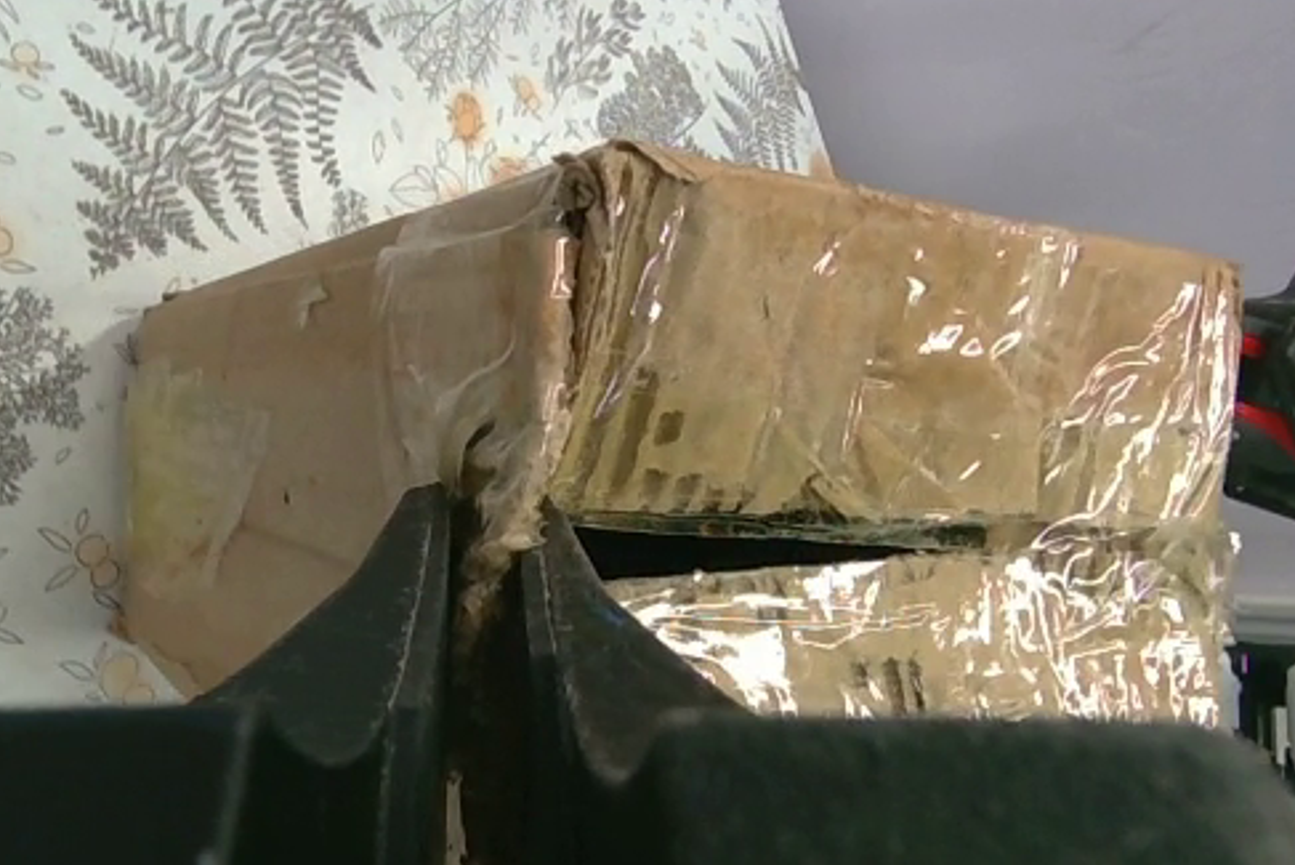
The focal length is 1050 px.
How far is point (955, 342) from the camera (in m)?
0.163
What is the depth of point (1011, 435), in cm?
17.1
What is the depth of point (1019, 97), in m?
0.672
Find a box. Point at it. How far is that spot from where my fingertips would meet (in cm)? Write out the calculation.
Where the fingertips would meet: at (490, 522), depth ≈ 14.9 cm
Box: at (636, 334), depth ≈ 13.6 cm
Ahead = object depth − fingertip depth = 13.6 − 14.9 = -1.3 cm
Right of the fingertips ≈ 1.9 cm
Down from the fingertips ≈ -2.6 cm
Total distance = √(ahead² + right² + down²) = √((-1.3)² + 1.9² + (-2.6)²) = 3.5 cm
